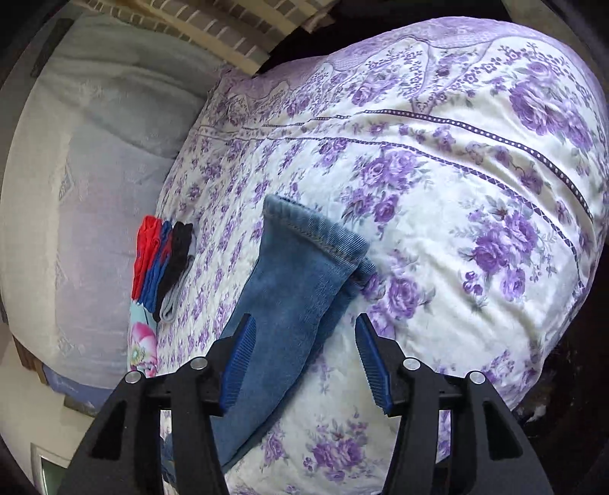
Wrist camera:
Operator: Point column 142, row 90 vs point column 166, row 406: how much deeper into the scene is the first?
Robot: About 44.8 centimetres.
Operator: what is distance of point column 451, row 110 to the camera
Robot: About 11.4 centimetres.
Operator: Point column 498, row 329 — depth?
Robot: About 7.8 centimetres.
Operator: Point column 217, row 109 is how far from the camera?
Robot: About 57.8 centimetres.
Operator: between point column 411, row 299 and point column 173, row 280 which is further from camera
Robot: Point column 173, row 280.
